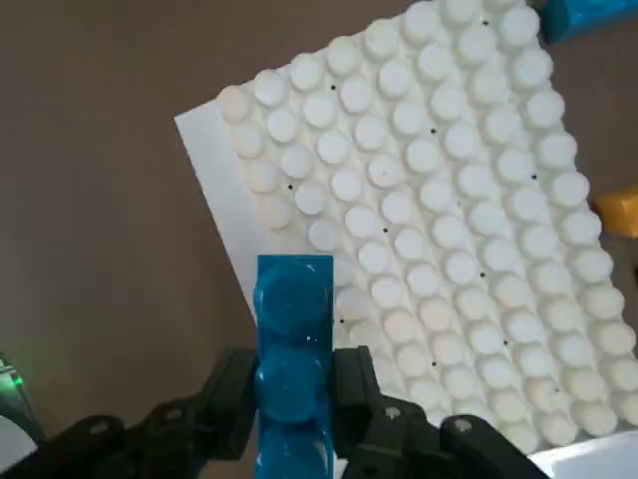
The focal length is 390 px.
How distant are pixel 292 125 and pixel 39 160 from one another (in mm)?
257

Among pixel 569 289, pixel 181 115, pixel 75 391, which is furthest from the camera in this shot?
pixel 75 391

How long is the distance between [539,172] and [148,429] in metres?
0.317

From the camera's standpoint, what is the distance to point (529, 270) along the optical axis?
1.018ft

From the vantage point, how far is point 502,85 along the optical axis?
0.288 metres

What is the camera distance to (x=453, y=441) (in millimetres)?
91

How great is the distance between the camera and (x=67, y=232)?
0.376 metres

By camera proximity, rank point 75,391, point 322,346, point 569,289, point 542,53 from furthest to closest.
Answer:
point 75,391
point 569,289
point 542,53
point 322,346

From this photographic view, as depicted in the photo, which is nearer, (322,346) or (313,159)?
(322,346)

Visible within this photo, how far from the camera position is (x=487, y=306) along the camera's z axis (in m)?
0.311

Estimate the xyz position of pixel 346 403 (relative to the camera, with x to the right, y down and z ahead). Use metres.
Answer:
(0.007, 0.045, 0.108)

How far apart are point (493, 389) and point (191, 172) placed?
12.77 inches

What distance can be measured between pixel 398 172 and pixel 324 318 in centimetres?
20.3

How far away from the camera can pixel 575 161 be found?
0.322 m

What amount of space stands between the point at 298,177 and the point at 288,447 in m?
0.226

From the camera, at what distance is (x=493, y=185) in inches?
11.88

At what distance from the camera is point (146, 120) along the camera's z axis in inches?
13.84

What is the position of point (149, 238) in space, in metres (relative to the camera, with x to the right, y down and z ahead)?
(-0.165, -0.005, 0.366)

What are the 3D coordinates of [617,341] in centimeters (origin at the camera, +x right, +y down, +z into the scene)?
(23.4, 7.8, 30.2)

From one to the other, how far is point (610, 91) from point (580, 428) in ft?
0.924

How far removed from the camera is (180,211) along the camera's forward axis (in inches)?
14.09

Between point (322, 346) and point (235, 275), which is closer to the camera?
point (322, 346)

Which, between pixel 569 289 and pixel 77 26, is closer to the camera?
pixel 569 289
